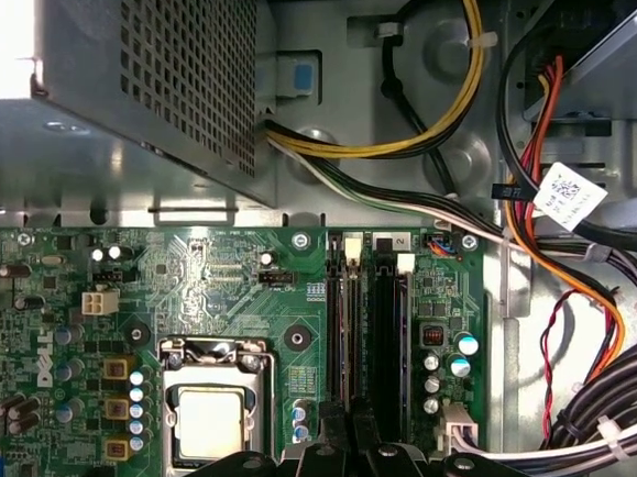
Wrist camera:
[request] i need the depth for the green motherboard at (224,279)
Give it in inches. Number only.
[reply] 7.7
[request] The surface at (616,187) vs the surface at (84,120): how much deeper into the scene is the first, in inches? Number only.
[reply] 4.8
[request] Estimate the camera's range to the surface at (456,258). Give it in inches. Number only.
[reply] 7.3
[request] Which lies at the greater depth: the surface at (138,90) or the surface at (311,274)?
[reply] surface at (311,274)
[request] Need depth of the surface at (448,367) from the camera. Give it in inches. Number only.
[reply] 7.1
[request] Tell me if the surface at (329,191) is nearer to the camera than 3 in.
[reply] nope
